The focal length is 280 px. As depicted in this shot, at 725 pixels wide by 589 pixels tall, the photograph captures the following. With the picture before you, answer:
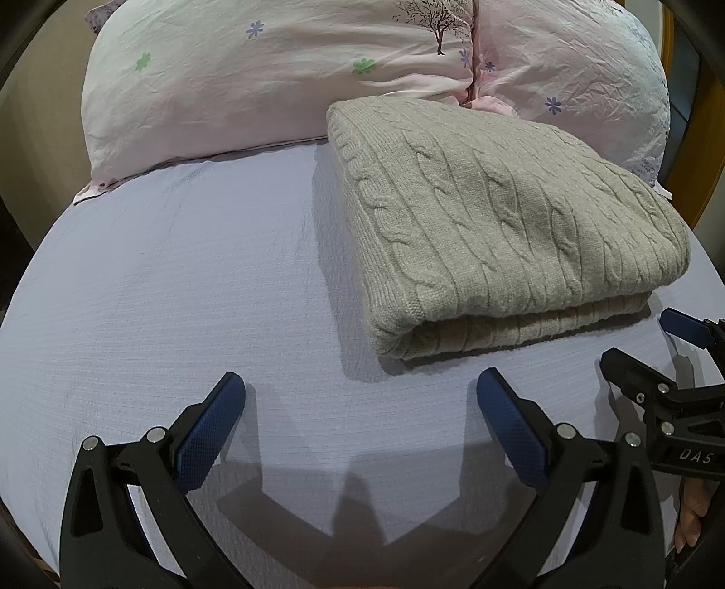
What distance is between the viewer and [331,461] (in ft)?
0.34

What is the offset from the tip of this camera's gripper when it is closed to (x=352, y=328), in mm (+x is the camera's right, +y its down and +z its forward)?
(-5, -18, 11)

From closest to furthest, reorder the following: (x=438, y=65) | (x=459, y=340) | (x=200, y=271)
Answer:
(x=459, y=340) < (x=200, y=271) < (x=438, y=65)

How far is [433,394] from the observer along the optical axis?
12.2cm

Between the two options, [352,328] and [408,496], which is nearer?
[408,496]

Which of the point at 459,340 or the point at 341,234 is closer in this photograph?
the point at 459,340

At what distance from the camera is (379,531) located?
85mm

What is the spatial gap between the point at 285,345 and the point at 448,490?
4.10 inches

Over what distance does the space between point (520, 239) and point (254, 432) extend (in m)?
0.15

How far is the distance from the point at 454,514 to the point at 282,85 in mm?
360

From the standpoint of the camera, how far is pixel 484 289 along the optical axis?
10.2cm

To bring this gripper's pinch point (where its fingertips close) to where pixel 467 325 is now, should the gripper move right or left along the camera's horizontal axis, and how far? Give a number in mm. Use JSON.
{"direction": "right", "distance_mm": 50}

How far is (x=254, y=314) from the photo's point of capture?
145 millimetres

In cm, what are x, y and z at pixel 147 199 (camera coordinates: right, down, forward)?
(-23.1, -10.4, 22.2)

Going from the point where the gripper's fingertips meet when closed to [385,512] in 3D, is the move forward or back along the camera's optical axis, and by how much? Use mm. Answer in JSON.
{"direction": "back", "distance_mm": 40}

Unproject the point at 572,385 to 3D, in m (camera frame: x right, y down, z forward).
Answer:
(0.120, 0.051, 0.120)

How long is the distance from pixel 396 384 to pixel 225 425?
0.254 feet

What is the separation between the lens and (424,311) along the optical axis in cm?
9.5

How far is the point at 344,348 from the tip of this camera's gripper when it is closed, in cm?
1.3

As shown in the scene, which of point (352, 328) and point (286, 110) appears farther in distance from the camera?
point (286, 110)

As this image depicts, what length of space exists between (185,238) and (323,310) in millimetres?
130

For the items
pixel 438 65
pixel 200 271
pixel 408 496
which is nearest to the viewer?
pixel 408 496

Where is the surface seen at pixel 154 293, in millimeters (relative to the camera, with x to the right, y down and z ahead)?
(-140, -2, 151)

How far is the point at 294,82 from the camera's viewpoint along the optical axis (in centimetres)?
22.1

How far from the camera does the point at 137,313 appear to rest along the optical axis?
5.61 inches

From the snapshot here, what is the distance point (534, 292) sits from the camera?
0.368 feet

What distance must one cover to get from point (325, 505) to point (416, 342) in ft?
0.27
